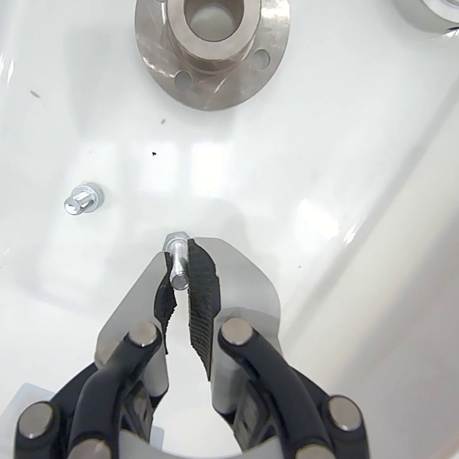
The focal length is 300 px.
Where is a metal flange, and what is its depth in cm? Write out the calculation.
Pixel: (212, 7)
Opposite edges: (135, 24), (289, 24)
Apparent span = 289 - 135 = 154 px
True span ≈ 5.5 cm
Distance from the camera = focal length · true span / apparent span = 300 · 5.5 / 154 = 10.7 cm
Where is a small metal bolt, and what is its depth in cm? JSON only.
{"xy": [86, 198], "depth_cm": 13.1}
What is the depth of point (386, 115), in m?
0.125
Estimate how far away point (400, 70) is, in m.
0.117
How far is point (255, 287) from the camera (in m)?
0.101
